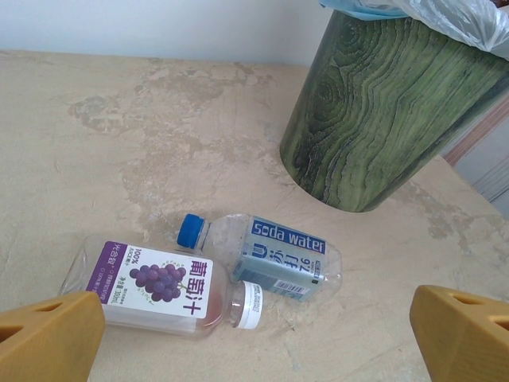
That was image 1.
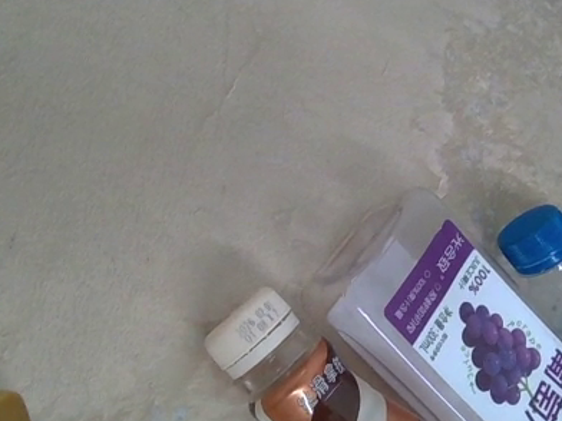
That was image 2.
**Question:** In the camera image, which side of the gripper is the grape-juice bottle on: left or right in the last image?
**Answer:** Right

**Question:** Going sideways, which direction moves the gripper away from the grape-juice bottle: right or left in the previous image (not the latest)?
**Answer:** Right

